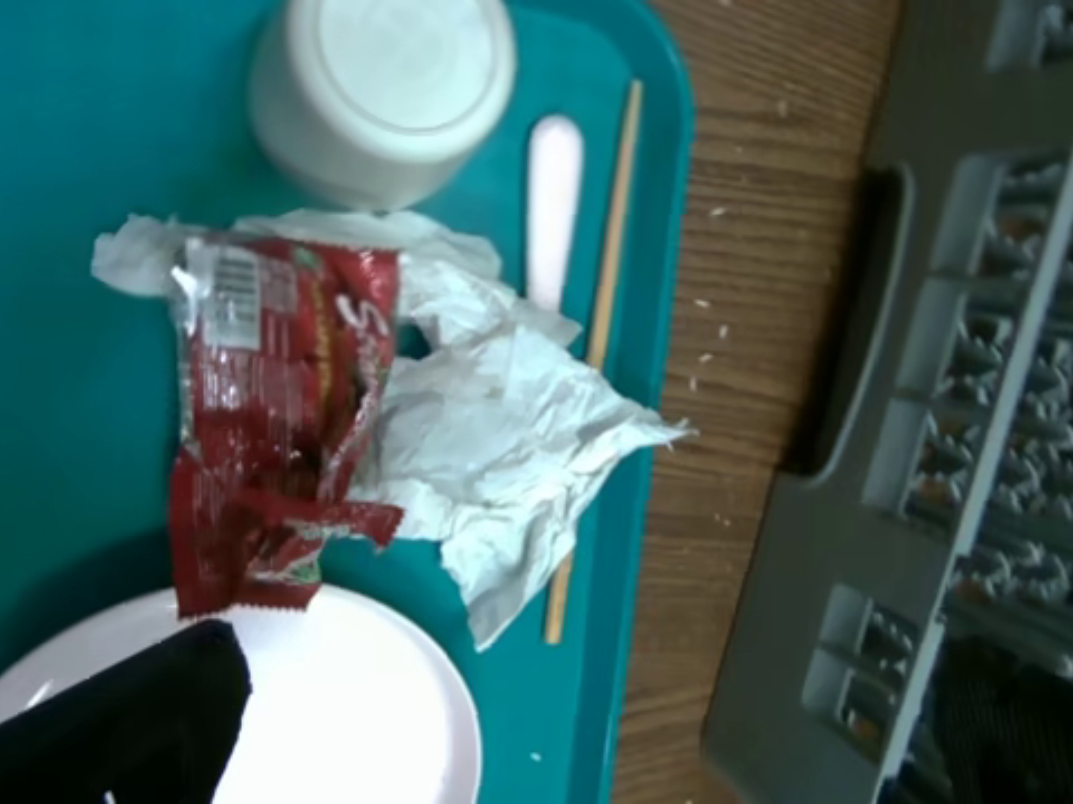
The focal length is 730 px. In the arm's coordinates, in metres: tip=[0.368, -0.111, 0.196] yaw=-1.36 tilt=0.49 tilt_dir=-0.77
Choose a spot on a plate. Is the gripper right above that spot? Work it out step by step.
Plate: pixel (358, 718)
Spot straight below the gripper: (384, 409)
Offset right in the image: about -0.013 m
Offset up in the image: about -0.128 m
Image right, in the arm's axes = (cos(yaw), sin(yaw)) = (cos(-1.36), sin(-1.36)) = (0.209, -0.978)
Image up, in the arm's axes = (-sin(yaw), cos(yaw)) = (0.978, 0.209)
Move = offset right * image right + offset up * image up = -0.013 * (0.209, -0.978) + (-0.128) * (0.978, 0.209) = (-0.128, -0.014) m
Goal = tip + move = (0.368, -0.111) + (-0.128, -0.014) = (0.240, -0.125) m
Distance to move = sqrt((-0.128)^2 + (-0.014)^2) = 0.129 m
Lined up (within 0.02 m)? 0.129 >= 0.02, so no
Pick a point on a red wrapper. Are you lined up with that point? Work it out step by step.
Red wrapper: pixel (285, 302)
Spot straight below the gripper: (384, 409)
Offset right in the image: about -0.031 m
Offset up in the image: about 0.038 m
Image right, in the arm's axes = (cos(yaw), sin(yaw)) = (cos(-1.36), sin(-1.36)) = (0.209, -0.978)
Image up, in the arm's axes = (-sin(yaw), cos(yaw)) = (0.978, 0.209)
Move = offset right * image right + offset up * image up = -0.031 * (0.209, -0.978) + 0.038 * (0.978, 0.209) = (0.031, 0.038) m
Goal = tip + move = (0.368, -0.111) + (0.031, 0.038) = (0.399, -0.073) m
Distance to move = sqrt(0.031^2 + 0.038^2) = 0.049 m
Lined up (within 0.02 m)? 0.049 >= 0.02, so no
